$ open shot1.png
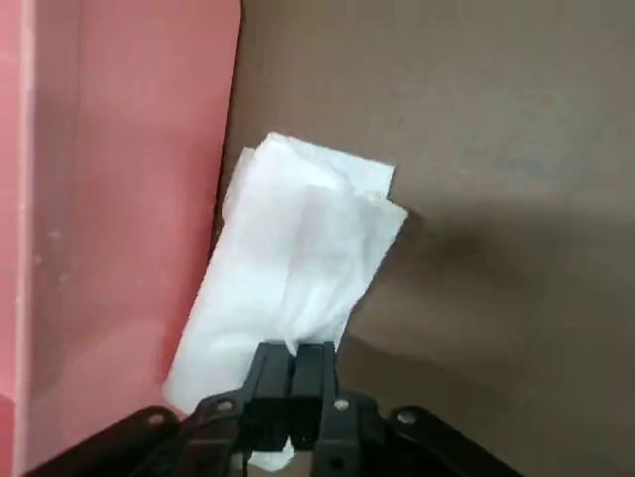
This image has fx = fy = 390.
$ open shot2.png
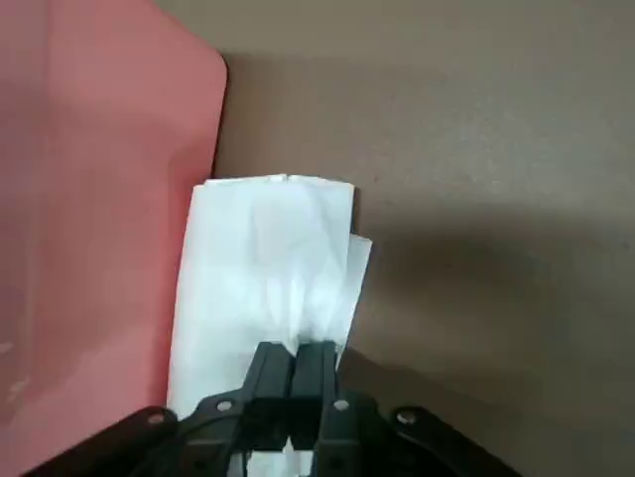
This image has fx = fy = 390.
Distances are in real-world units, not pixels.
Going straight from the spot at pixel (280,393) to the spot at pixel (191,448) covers 32 mm.
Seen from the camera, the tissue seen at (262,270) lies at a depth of 166 mm.
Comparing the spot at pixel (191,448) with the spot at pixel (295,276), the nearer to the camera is the spot at pixel (191,448).
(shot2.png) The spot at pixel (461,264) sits 151 mm from the camera.
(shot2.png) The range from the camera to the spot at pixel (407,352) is 162 mm.
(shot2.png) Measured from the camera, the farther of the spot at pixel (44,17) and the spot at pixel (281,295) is the spot at pixel (281,295).
